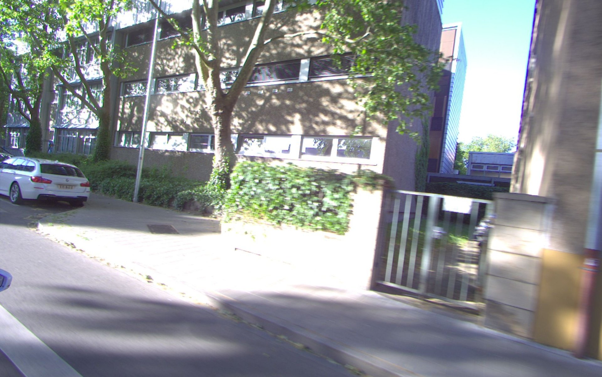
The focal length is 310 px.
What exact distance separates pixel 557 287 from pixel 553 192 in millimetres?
1058

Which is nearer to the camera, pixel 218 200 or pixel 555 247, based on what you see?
pixel 555 247

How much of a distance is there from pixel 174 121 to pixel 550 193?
69.7 feet

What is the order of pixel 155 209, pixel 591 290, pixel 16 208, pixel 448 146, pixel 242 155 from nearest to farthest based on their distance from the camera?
pixel 591 290
pixel 16 208
pixel 155 209
pixel 242 155
pixel 448 146

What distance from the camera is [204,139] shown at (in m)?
21.2

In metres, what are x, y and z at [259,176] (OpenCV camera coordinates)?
(-0.82, -0.38, 5.92)

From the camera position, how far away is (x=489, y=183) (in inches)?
944

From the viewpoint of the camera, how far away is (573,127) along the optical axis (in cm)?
357

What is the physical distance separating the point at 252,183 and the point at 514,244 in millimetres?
4266

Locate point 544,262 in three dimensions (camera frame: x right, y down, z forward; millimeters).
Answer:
(2842, 745, 3639)

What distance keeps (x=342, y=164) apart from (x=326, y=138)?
1630 millimetres

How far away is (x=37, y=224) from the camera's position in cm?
739

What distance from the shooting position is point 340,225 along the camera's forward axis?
4.99 metres

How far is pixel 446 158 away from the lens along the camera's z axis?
2964cm

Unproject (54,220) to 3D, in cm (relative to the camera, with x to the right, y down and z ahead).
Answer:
(-604, 54, 754)

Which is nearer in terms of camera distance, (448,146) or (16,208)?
(16,208)

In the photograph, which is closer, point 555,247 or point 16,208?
point 555,247

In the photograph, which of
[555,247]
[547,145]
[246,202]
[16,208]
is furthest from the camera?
[16,208]

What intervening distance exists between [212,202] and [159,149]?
13599 mm

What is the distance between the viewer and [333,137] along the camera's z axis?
14.8m

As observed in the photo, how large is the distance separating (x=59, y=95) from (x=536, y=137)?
120 ft

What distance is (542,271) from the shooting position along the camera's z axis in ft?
12.0

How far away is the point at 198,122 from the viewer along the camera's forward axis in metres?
19.5
